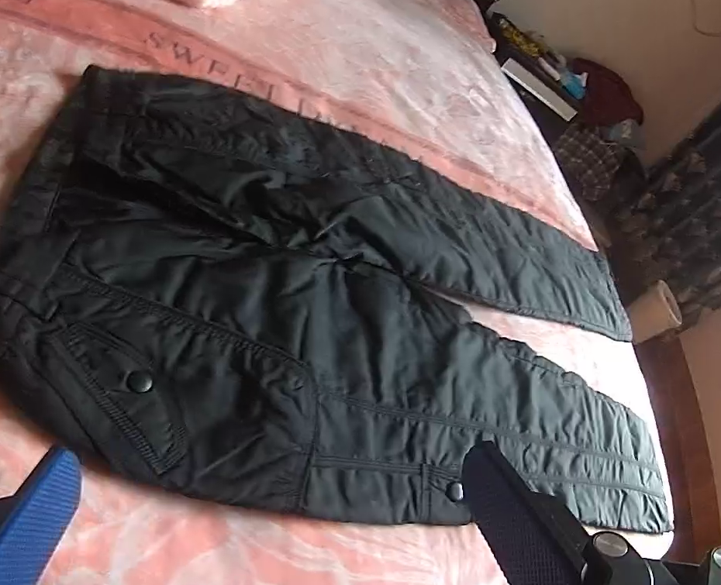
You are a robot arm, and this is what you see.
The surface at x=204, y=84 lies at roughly 18.2 in from the camera.
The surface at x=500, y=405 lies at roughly 18.5 in from the camera.
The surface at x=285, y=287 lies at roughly 14.5 in from the camera.
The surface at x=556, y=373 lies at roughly 22.1 in from the camera.
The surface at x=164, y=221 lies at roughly 13.7 in from the camera.
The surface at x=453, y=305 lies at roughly 20.0 in from the camera.
